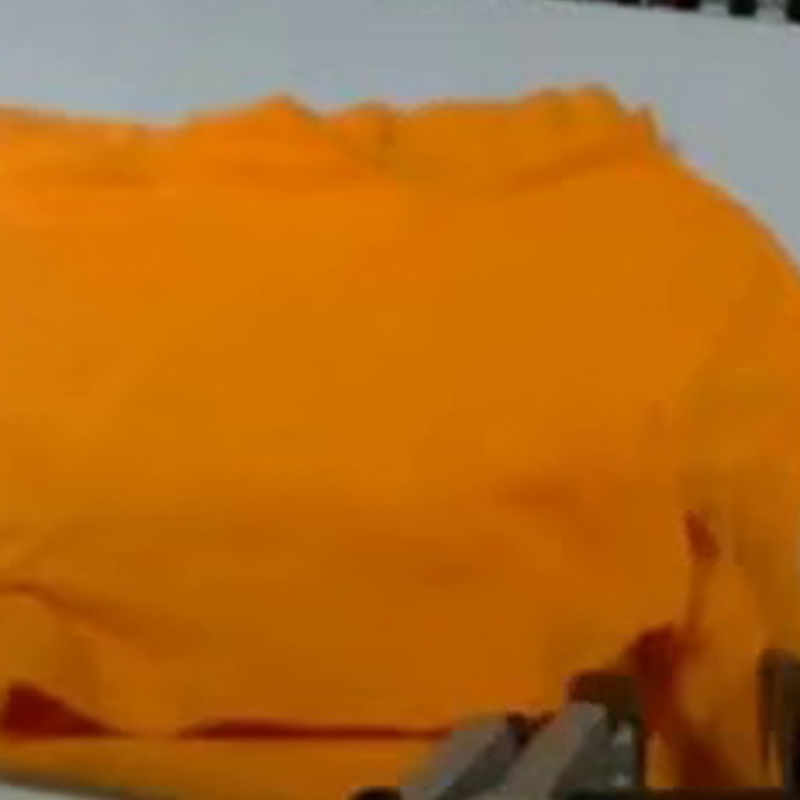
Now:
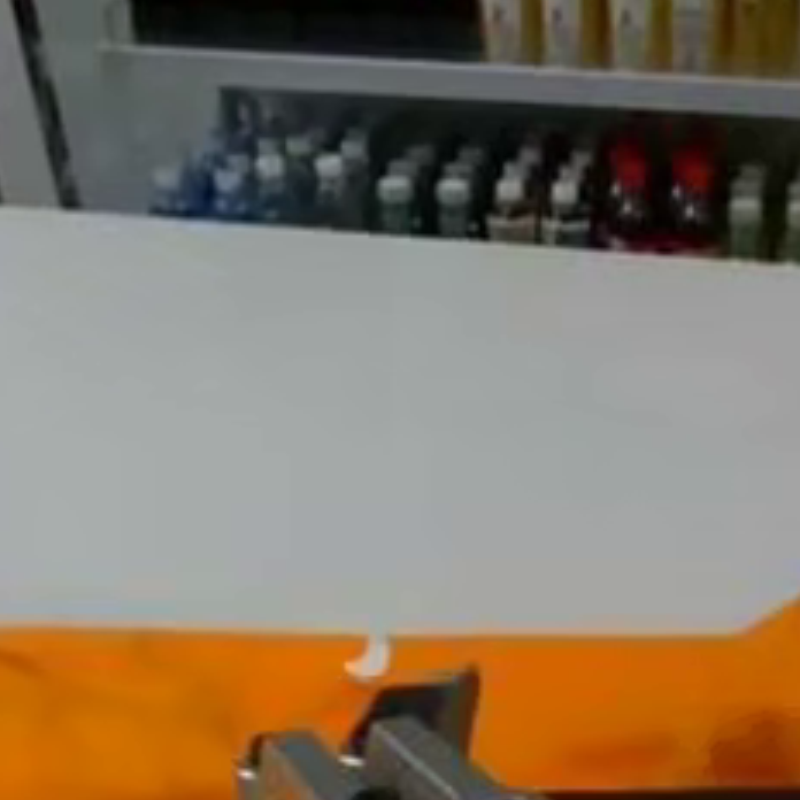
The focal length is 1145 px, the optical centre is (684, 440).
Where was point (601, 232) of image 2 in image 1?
hidden
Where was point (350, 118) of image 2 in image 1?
out of view
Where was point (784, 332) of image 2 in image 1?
[747, 74]
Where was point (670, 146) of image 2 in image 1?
out of view
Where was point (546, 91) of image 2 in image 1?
out of view
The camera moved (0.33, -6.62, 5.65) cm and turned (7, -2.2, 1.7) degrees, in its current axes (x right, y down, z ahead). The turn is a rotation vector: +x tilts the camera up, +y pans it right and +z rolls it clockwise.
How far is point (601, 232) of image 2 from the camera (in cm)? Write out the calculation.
Same point in image 1: hidden, so can't triangulate
Depth ~ 138.0 cm
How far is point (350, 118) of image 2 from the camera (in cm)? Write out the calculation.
Same point in image 1: out of view, so can't triangulate
Depth ~ 154.8 cm
